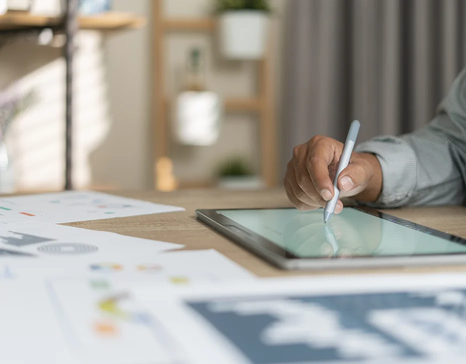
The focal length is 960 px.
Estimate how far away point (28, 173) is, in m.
2.357
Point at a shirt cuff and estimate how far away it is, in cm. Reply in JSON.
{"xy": [393, 170], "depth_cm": 130.1}
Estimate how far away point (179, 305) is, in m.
0.911
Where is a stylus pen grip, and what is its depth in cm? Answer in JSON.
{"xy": [341, 167], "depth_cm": 118.9}
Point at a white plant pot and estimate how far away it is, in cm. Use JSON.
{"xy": [243, 34], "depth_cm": 240.9}
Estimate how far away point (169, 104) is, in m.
2.538
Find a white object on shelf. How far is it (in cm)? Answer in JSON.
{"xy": [197, 118], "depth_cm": 239.5}
